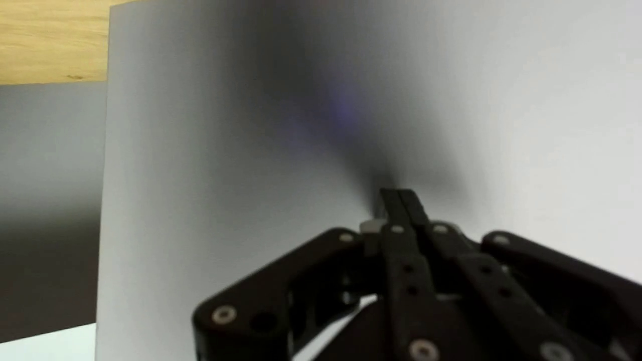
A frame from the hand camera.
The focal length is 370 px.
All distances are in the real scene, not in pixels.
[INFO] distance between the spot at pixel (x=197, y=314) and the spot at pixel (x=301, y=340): 3 cm
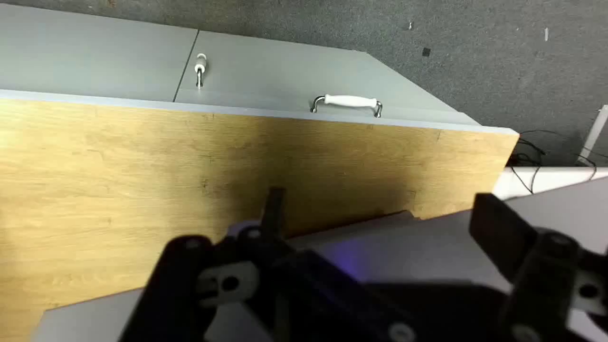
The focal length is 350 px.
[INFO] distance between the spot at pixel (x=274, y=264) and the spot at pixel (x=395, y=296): 3 cm
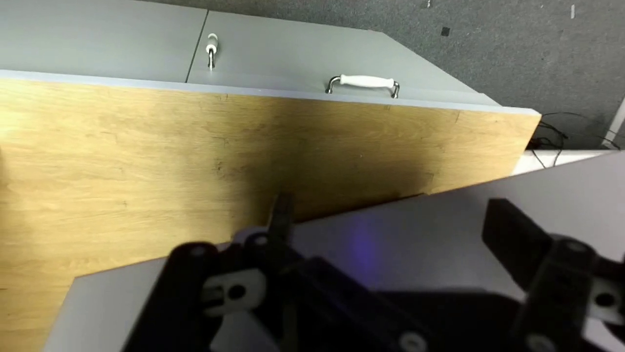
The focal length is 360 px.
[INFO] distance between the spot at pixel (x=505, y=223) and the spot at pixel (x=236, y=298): 11 cm
